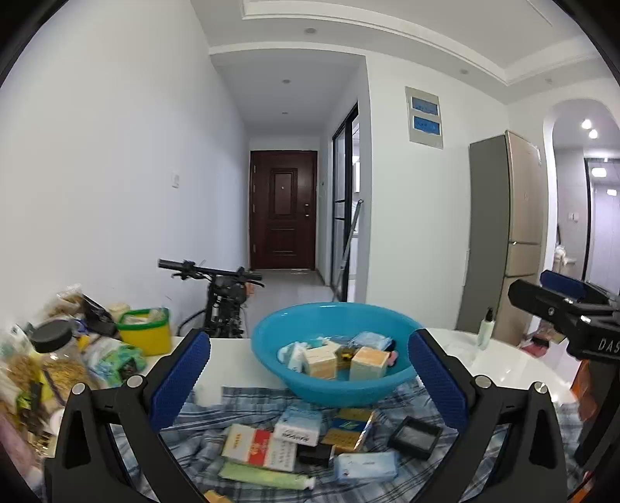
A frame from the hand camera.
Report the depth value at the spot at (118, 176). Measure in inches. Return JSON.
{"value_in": 26.1}
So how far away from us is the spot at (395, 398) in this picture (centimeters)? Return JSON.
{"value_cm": 36.1}
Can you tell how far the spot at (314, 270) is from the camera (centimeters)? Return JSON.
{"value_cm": 445.5}
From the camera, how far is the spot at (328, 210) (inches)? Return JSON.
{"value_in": 136.2}
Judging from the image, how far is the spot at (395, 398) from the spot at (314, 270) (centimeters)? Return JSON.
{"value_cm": 409.5}
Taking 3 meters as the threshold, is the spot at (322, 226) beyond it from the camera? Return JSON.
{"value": true}
